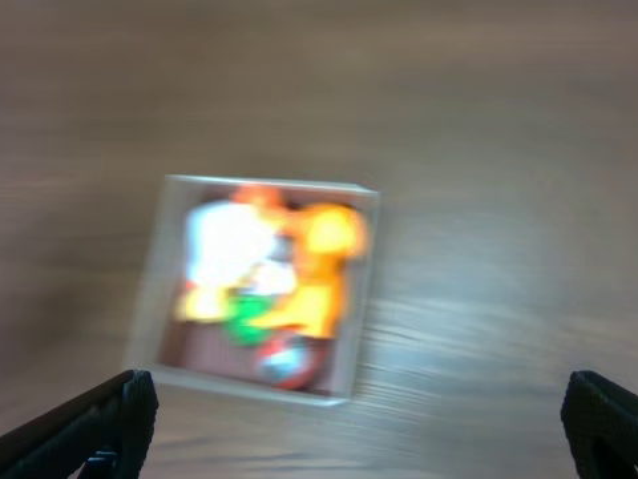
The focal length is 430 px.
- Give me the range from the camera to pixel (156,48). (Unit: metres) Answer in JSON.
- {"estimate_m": 0.661}
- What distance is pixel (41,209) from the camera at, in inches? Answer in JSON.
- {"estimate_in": 24.4}
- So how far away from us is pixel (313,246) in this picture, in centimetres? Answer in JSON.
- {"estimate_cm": 44.1}
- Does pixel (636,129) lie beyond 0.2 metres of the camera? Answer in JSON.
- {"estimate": true}
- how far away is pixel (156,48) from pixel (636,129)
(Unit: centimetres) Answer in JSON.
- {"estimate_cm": 65.1}
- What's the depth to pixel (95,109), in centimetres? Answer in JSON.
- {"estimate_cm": 65.3}
